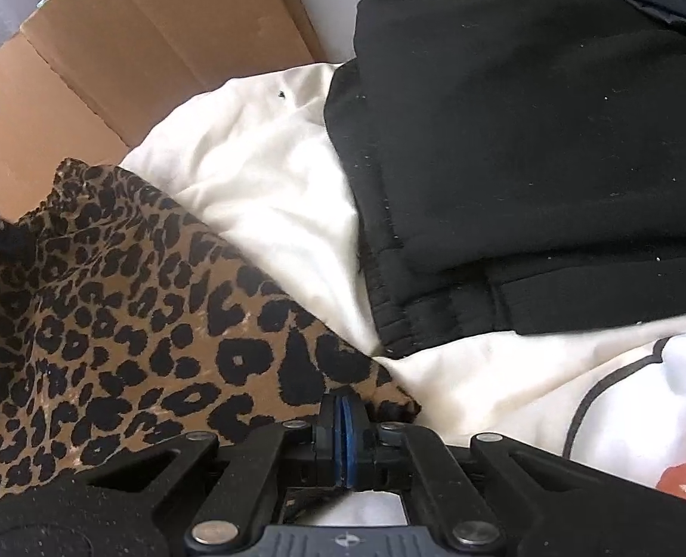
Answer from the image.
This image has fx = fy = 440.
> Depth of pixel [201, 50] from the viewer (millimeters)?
Its depth is about 352 millimeters.
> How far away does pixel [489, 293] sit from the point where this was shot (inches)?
It's about 6.4 inches away.
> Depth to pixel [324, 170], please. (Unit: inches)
Approximately 10.0 inches.
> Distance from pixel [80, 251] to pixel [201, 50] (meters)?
0.207 meters or so.
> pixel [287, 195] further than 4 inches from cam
Yes.
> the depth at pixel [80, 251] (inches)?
Approximately 11.8 inches.
